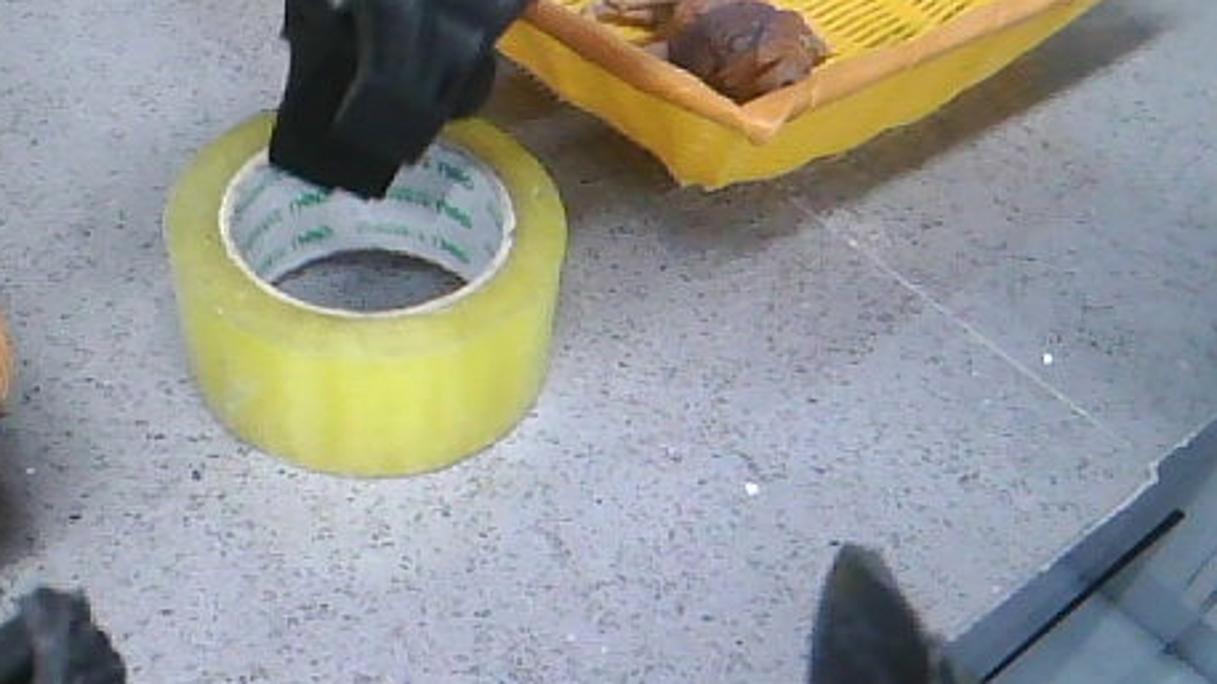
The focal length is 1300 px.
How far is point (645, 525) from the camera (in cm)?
36.0
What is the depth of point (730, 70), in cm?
45.9
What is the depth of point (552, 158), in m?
0.466
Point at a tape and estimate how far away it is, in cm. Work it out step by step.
Location: (355, 395)
Endpoints: (176, 290), (554, 304)
Size in the image = sqrt((554 - 176)^2 + (304 - 290)^2) = 378 px
Real size ≈ 10.1 cm
Depth = focal length * real size / size in the image = 1300 * 10.1 / 378 = 34.7 cm
